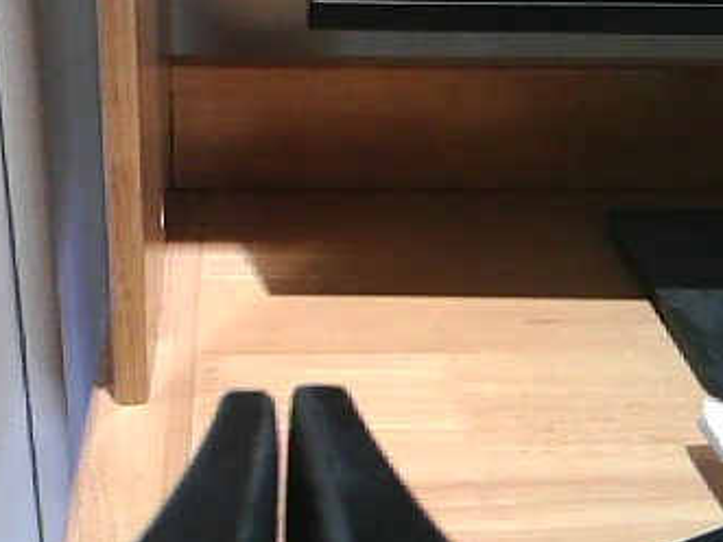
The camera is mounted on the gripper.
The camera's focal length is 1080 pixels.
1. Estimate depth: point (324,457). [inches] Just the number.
3.9
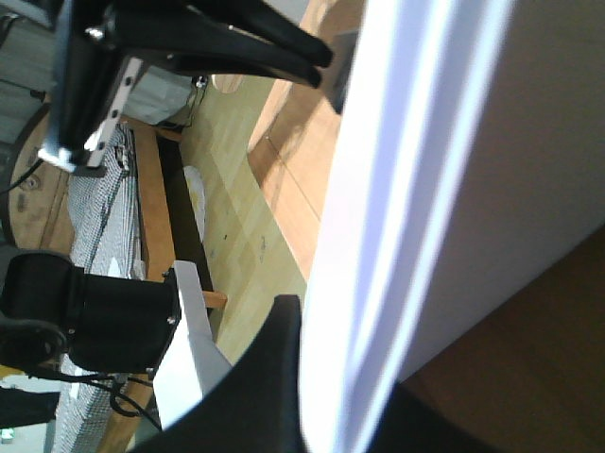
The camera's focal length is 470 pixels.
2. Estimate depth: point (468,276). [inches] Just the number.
6.7
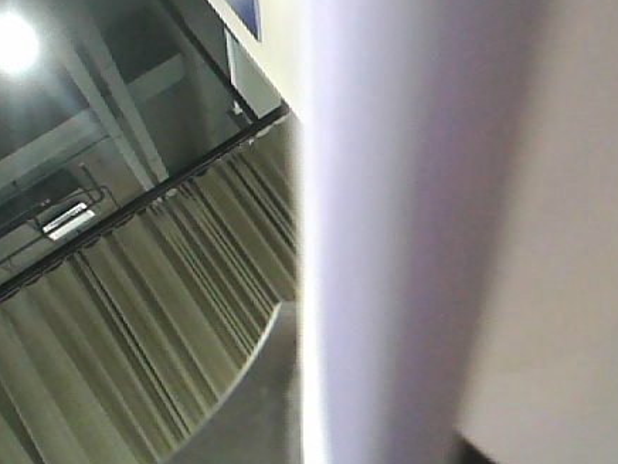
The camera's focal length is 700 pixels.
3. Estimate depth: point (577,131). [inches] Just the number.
10.6
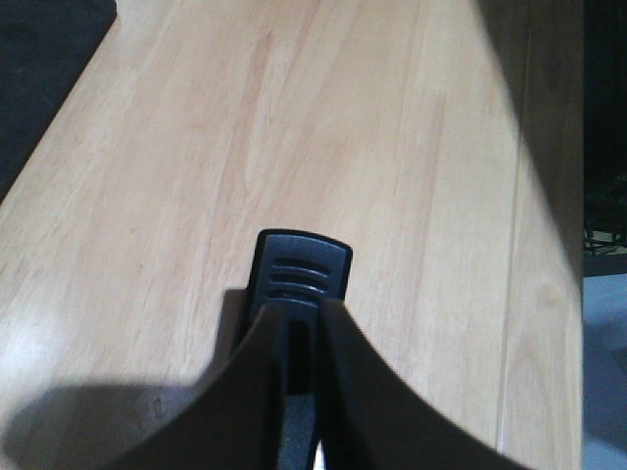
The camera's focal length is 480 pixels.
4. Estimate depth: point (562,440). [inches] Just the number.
8.5
